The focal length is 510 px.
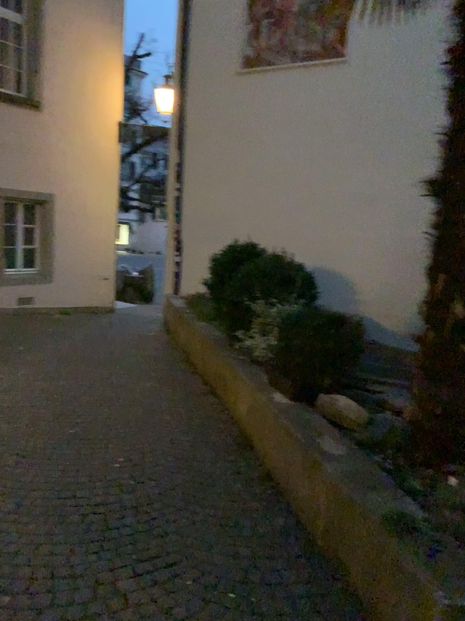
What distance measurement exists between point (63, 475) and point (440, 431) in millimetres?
2157

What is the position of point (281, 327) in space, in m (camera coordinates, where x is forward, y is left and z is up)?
(3.97, -0.38, -0.18)

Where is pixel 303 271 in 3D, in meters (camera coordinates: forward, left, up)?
(4.98, -0.69, 0.31)

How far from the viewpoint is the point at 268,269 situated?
4.97 meters

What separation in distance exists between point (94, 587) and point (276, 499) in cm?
111

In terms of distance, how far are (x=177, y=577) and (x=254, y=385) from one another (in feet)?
5.66

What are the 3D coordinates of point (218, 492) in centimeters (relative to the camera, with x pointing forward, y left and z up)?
(294, 8, -108)

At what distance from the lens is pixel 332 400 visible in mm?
3197

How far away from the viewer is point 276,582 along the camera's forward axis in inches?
84.8

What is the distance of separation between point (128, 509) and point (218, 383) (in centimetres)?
178

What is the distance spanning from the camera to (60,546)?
238 centimetres

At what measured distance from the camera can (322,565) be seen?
88.8 inches

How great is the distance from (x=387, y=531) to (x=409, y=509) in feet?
0.52

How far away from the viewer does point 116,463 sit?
3.28m

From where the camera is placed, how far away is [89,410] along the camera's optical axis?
167 inches

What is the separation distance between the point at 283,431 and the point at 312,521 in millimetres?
649

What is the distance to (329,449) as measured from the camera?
2.60m

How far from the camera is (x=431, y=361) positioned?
255cm
